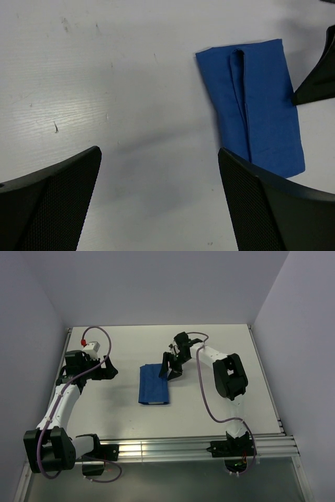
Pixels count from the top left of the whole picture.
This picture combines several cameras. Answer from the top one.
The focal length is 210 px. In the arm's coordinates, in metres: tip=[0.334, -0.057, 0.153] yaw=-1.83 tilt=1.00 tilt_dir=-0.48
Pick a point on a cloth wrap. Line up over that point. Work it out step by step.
Cloth wrap: pixel (256, 104)
Spot straight below the gripper: (130, 146)
Offset right in the picture ≈ 0.183 m
Offset up in the picture ≈ 0.065 m
Picture right, in the arm's axes = (cos(yaw), sin(yaw)) = (cos(-1.83), sin(-1.83)) = (-0.256, -0.967)
Picture up, in the arm's axes = (-sin(yaw), cos(yaw)) = (0.967, -0.256)
Move = offset right × picture right + offset up × picture up = 0.183 × (-0.256, -0.967) + 0.065 × (0.967, -0.256) = (0.016, -0.194) m
New position = tip + move = (0.334, -0.057) + (0.016, -0.194) = (0.350, -0.251) m
Length of the move = √(0.016² + (-0.194)²) = 0.195 m
Lined up to begin with (within 0.02 m)? 0.195 ≥ 0.02, so no
